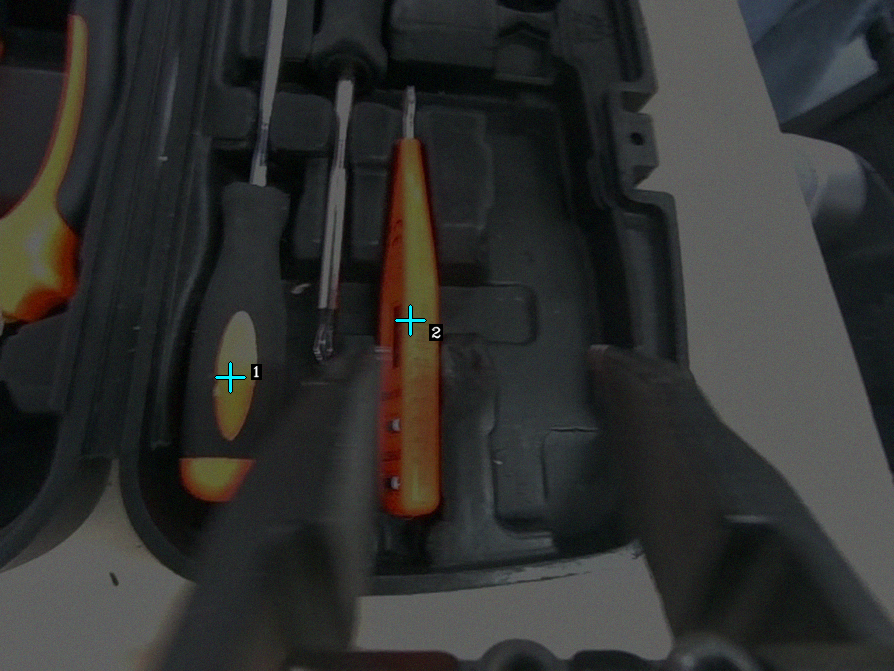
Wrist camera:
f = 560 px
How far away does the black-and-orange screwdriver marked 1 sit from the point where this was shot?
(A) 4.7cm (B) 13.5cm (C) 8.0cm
B
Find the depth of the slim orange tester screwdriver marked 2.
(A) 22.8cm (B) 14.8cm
B
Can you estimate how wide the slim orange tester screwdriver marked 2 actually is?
1.7cm.
